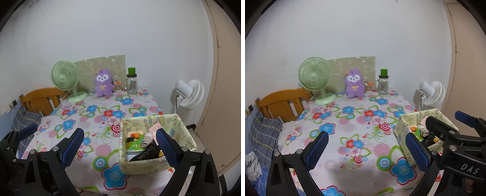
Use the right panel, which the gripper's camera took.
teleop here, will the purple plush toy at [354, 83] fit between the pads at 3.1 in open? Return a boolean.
false
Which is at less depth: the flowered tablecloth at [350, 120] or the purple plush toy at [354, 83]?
flowered tablecloth
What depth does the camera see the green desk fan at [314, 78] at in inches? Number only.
17.6
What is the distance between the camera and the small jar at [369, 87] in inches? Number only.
27.2
